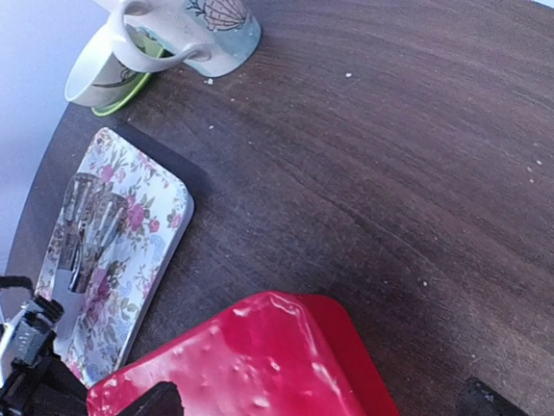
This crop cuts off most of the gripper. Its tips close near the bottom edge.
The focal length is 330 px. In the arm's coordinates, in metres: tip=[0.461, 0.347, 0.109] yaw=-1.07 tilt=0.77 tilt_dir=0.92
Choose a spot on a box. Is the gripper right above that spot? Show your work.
Box: pixel (261, 385)
Where the gripper would land: (344, 387)
Gap right in the image ≈ -0.035 m
Gap up in the image ≈ -0.001 m
Image right, in the arm's axes = (cos(yaw), sin(yaw)) = (cos(-1.07), sin(-1.07)) = (0.480, -0.877)
Image up, in the arm's axes = (-sin(yaw), cos(yaw)) = (0.877, 0.480)
Move = gap right × image right + gap up × image up = -0.035 × (0.480, -0.877) + (-0.001) × (0.877, 0.480) = (-0.018, 0.030) m
Target = tip + move = (0.461, 0.347) + (-0.018, 0.030) = (0.443, 0.377) m
Distance to move = √((-0.018)² + 0.030²) = 0.035 m
Lined up (within 0.02 m)? 0.035 ≥ 0.02, so no
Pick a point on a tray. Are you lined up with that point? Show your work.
Tray: pixel (143, 207)
Where the gripper would land: (344, 387)
Gap right in the image ≈ -0.199 m
Gap up in the image ≈ 0.122 m
Image right, in the arm's axes = (cos(yaw), sin(yaw)) = (cos(-1.07), sin(-1.07)) = (0.480, -0.877)
Image up, in the arm's axes = (-sin(yaw), cos(yaw)) = (0.877, 0.480)
Move = gap right × image right + gap up × image up = -0.199 × (0.480, -0.877) + 0.122 × (0.877, 0.480) = (0.011, 0.233) m
Target = tip + move = (0.461, 0.347) + (0.011, 0.233) = (0.472, 0.580) m
Distance to move = √(0.011² + 0.233²) = 0.233 m
Lined up (within 0.02 m)? 0.233 ≥ 0.02, so no
